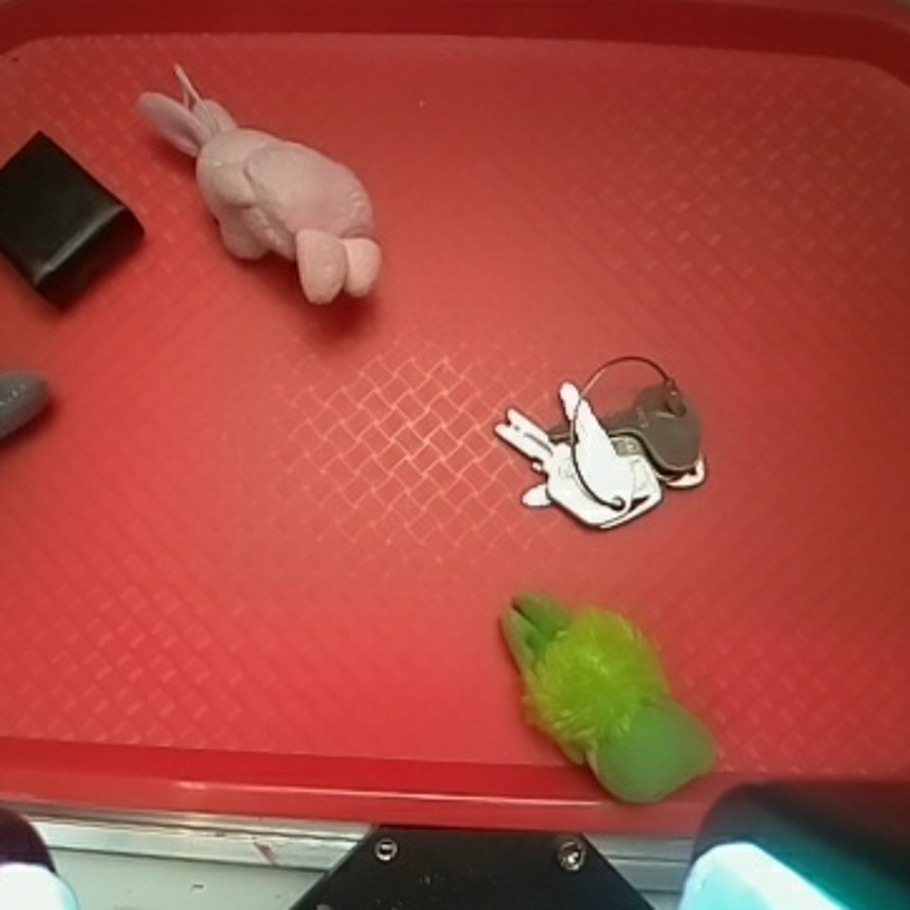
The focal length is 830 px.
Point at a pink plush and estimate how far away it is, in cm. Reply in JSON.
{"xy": [272, 192], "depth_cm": 27.4}
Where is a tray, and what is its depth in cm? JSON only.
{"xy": [340, 677], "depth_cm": 29.0}
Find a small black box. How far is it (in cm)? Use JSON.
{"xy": [51, 212], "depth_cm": 29.3}
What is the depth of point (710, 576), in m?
0.289
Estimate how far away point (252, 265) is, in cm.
30.3
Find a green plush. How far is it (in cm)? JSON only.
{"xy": [602, 695], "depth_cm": 25.6}
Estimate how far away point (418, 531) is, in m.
0.294
